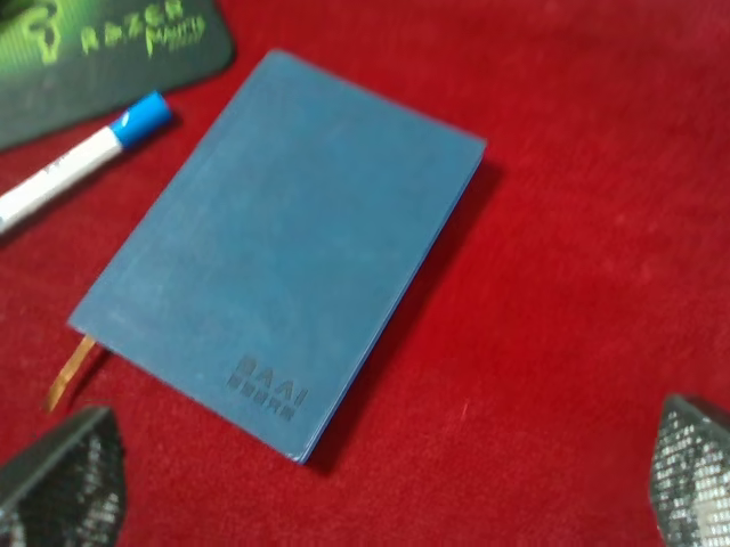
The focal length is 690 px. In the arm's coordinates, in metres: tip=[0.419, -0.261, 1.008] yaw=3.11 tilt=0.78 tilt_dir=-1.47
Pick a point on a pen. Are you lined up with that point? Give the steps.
Pen: pixel (151, 113)
Spot straight below the gripper: (421, 516)
Offset right in the image ≈ -0.159 m
Offset up in the image ≈ 0.239 m
Image right, in the arm's axes = (cos(yaw), sin(yaw)) = (cos(3.11), sin(3.11)) = (-1.000, 0.032)
Image up, in the arm's axes = (-sin(yaw), cos(yaw)) = (-0.032, -1.000)
Move = offset right × image right + offset up × image up = -0.159 × (-1.000, 0.032) + 0.239 × (-0.032, -1.000) = (0.151, -0.244) m
New position = tip + move = (0.419, -0.261) + (0.151, -0.244) = (0.570, -0.505) m
Length of the move = √(0.151² + (-0.244)²) = 0.287 m
Lined up (within 0.02 m)? 0.287 ≥ 0.02, so no
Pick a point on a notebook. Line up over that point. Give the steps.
Notebook: pixel (252, 293)
Spot straight below the gripper: (421, 516)
Offset right in the image ≈ -0.089 m
Offset up in the image ≈ 0.117 m
Image right, in the arm's axes = (cos(yaw), sin(yaw)) = (cos(3.11), sin(3.11)) = (-1.000, 0.032)
Image up, in the arm's axes = (-sin(yaw), cos(yaw)) = (-0.032, -1.000)
Move = offset right × image right + offset up × image up = -0.089 × (-1.000, 0.032) + 0.117 × (-0.032, -1.000) = (0.085, -0.120) m
New position = tip + move = (0.419, -0.261) + (0.085, -0.120) = (0.504, -0.381) m
Length of the move = √(0.085² + (-0.120)²) = 0.147 m
Lined up before the move (within 0.02 m)? 0.147 ≥ 0.02, so no
